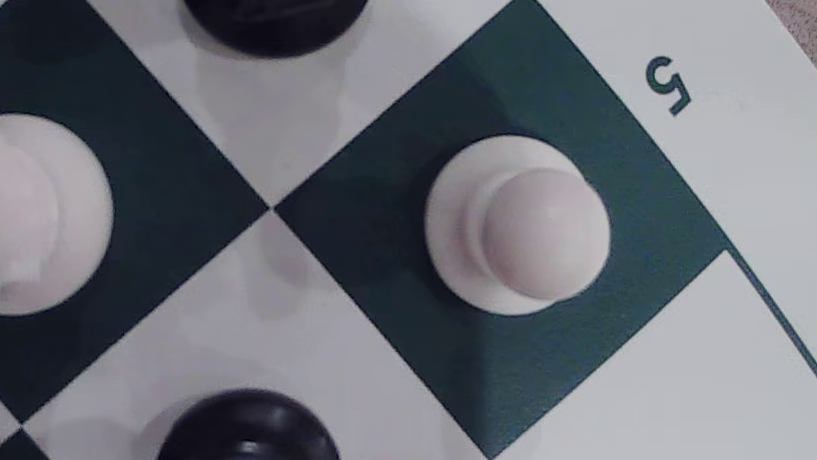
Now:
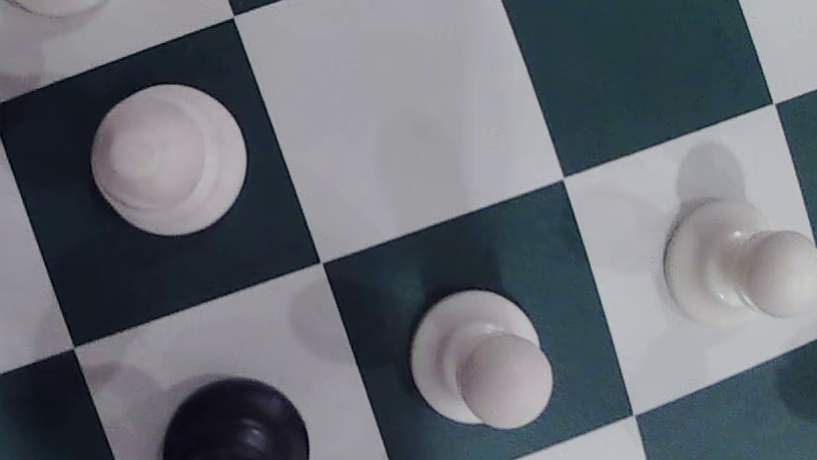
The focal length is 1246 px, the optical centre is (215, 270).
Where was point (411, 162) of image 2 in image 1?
out of view
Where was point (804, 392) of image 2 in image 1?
out of view
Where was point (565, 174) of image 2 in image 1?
out of view
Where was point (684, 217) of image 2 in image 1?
out of view
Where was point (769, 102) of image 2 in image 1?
out of view
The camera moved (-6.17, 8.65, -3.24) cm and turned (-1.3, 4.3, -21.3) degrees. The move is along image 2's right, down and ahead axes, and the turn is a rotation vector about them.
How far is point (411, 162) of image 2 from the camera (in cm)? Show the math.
Match in image 1: out of view, so can't triangulate
Depth by eye ≈ 17.3 cm
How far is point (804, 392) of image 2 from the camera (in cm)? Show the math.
Match in image 1: out of view, so can't triangulate
Depth by eye ≈ 17.3 cm
